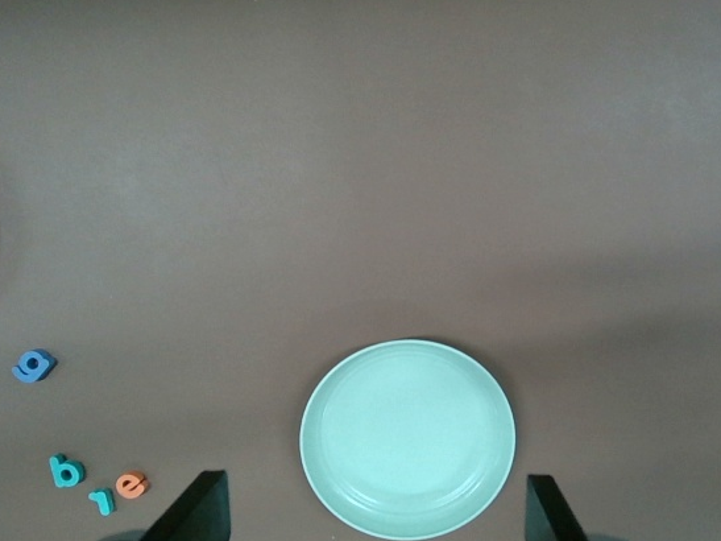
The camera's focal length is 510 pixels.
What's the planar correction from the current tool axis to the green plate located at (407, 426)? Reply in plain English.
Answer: The in-plane displacement from the gripper axis to the green plate located at (407, 426) amounts to 0.006 m right and 0.098 m down.
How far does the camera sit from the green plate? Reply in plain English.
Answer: The distance between the lens and the green plate is 0.488 m.
